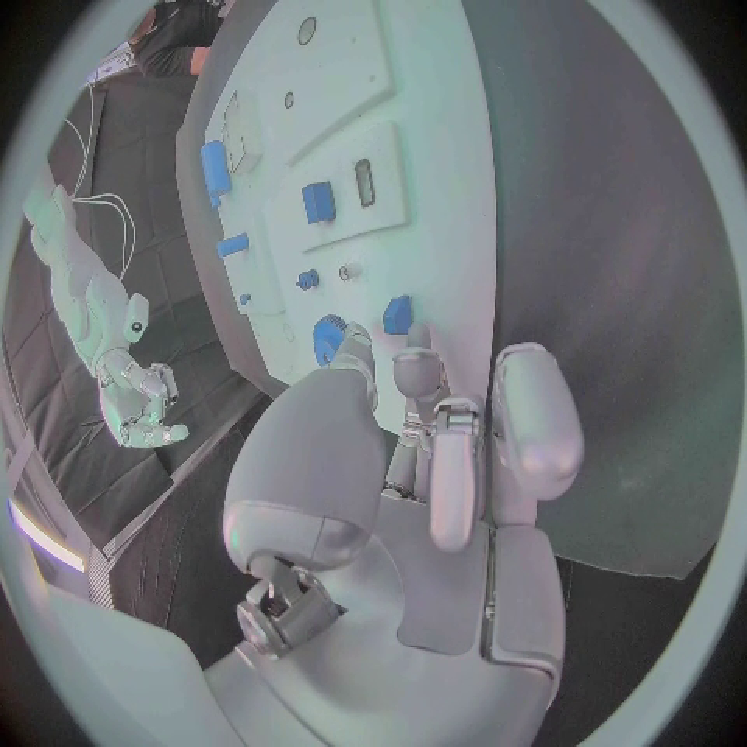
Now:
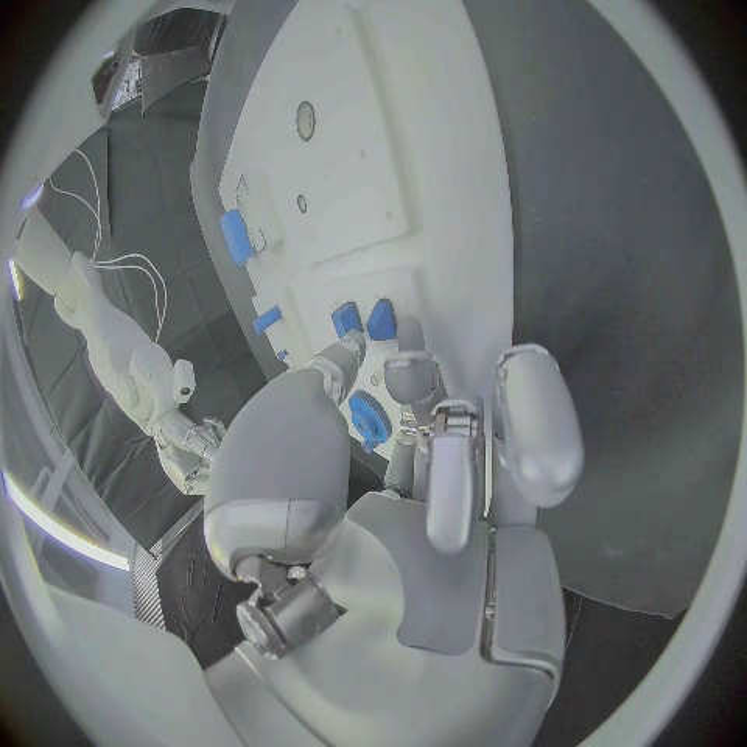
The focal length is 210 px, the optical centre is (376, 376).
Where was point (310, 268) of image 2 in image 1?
[286, 172]
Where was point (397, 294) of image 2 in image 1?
[375, 151]
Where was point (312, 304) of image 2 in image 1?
[282, 216]
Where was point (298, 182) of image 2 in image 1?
[289, 82]
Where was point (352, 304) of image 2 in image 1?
[326, 182]
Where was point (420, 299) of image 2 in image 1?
[399, 151]
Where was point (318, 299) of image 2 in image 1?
[289, 206]
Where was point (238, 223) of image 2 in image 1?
[219, 152]
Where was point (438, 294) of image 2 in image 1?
[416, 146]
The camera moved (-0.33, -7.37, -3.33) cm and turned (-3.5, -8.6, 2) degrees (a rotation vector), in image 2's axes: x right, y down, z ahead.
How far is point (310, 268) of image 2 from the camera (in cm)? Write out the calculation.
In image 1: (286, 172)
Lens distortion: too large to triangulate
Depth ~ 18.1 cm
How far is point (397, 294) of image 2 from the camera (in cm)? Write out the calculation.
In image 1: (375, 151)
Lens distortion: too large to triangulate
Depth ~ 12.4 cm
